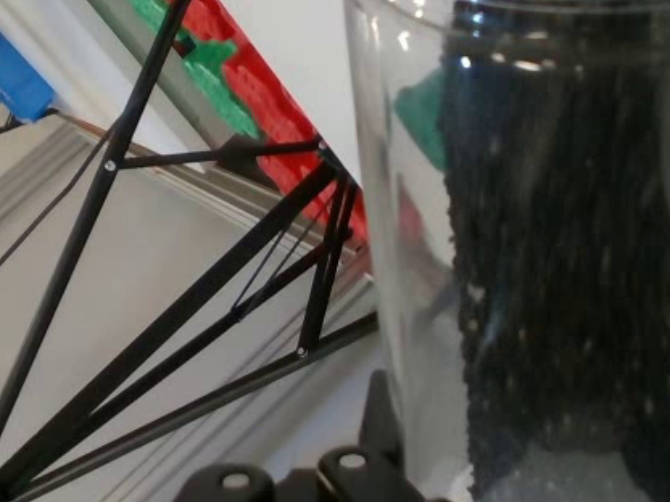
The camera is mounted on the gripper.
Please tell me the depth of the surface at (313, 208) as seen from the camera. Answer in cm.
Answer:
122.4
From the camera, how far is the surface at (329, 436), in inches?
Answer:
42.0
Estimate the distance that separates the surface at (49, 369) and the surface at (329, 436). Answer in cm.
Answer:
75.7
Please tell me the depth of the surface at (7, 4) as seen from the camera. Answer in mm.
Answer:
1617
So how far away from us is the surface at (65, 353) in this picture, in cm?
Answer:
166.9
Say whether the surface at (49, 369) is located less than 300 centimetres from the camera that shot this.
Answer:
yes
